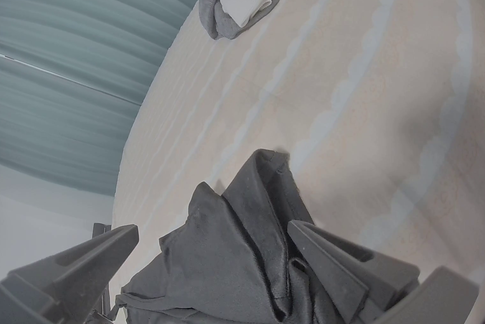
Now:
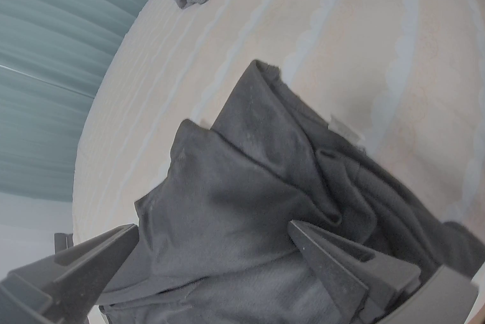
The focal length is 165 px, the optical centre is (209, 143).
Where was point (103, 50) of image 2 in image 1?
[147, 60]
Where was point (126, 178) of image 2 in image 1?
[158, 203]
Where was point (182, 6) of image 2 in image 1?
[214, 37]
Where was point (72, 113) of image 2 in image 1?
[119, 118]
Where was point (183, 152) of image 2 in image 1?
[198, 211]
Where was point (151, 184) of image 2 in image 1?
[176, 219]
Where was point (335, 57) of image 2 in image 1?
[346, 157]
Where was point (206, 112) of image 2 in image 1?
[222, 174]
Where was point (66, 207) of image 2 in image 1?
[108, 201]
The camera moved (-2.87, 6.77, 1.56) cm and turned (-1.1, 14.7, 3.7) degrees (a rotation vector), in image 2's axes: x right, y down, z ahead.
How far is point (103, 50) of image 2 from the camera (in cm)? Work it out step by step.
In image 1: (147, 60)
Lens distortion: too large to triangulate
Depth ≈ 109.5 cm
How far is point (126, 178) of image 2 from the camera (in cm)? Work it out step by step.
In image 1: (158, 203)
Lens distortion: too large to triangulate
Depth ≈ 28.7 cm
